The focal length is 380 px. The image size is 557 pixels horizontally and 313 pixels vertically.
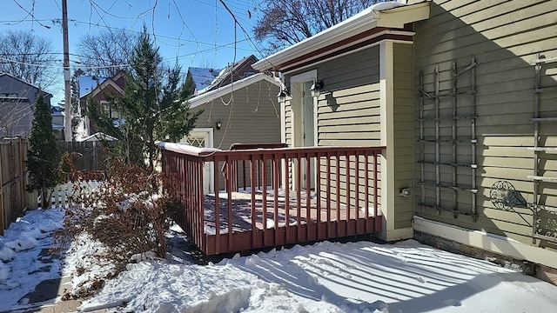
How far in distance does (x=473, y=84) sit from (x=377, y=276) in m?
2.25

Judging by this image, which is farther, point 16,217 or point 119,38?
point 16,217

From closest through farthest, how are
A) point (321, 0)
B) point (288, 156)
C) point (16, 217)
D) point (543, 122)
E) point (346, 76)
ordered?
point (543, 122), point (288, 156), point (346, 76), point (16, 217), point (321, 0)

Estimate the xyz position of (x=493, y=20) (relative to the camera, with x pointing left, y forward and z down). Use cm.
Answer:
(-218, 389, -138)

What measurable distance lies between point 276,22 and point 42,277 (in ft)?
24.8

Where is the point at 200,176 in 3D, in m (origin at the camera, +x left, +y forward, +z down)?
(0.80, 3.94, 0.21)

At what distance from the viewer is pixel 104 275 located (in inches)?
152

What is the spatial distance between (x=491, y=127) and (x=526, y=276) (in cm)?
147

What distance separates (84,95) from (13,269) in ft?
78.3

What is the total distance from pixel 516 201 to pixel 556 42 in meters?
1.48

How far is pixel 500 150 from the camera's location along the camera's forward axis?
12.6ft

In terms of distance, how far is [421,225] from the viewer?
479 centimetres

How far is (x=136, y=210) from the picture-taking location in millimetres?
4008

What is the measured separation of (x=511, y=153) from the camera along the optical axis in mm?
3752

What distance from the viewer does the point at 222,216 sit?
4.92 metres

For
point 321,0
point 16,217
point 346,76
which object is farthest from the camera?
point 321,0

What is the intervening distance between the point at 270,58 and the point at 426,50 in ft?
9.66

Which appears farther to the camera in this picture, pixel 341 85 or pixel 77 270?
pixel 341 85

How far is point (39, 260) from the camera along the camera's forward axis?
15.0 feet

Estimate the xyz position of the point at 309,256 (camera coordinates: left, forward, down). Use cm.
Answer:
(-32, 395, 103)

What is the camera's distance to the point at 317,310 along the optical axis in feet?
9.28

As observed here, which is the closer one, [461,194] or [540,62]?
[540,62]

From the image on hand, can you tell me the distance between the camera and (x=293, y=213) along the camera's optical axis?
16.3 feet
